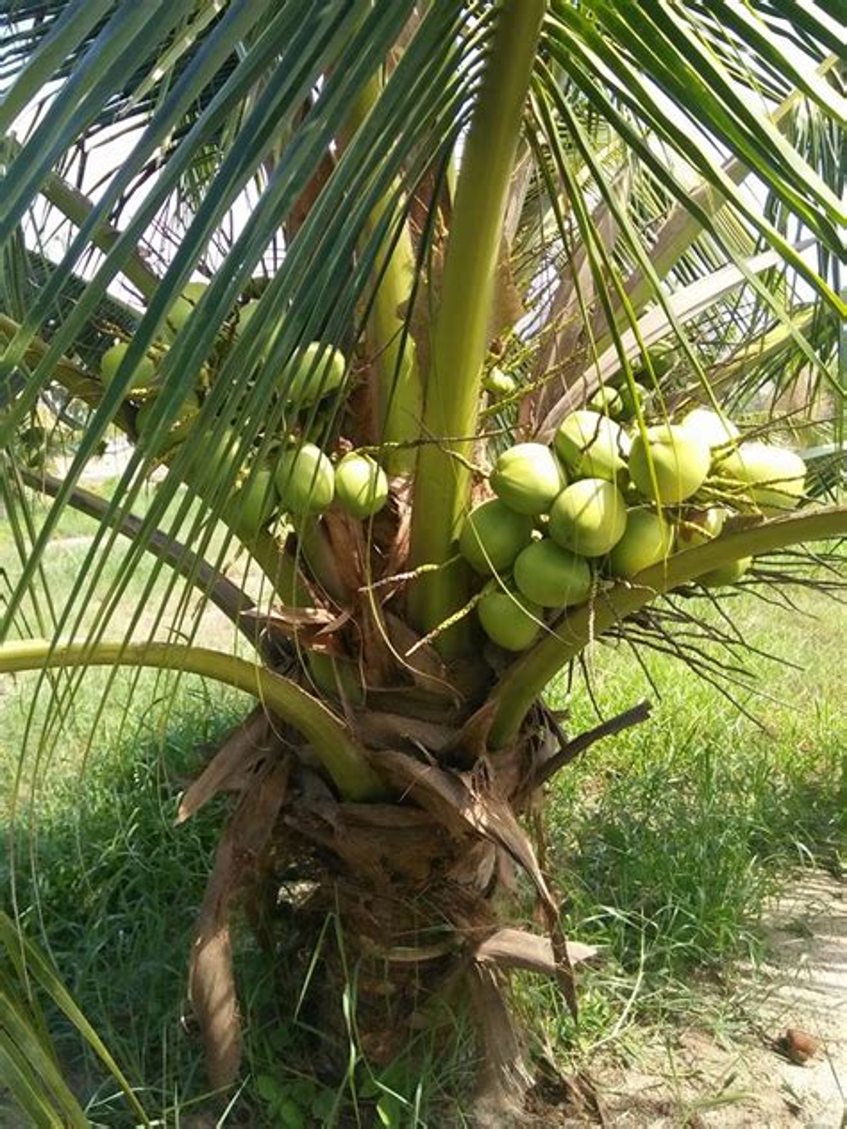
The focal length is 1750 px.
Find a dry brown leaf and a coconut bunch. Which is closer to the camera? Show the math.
Dry brown leaf: pixel (215, 926), depth: about 452.6 cm
Coconut bunch: pixel (613, 508), depth: about 378.6 cm
Depths: 378.6 < 452.6
Closer: coconut bunch
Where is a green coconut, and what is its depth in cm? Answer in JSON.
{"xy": [765, 474], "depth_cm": 385.4}
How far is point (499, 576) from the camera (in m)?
4.104
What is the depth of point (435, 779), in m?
4.311
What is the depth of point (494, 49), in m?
3.122
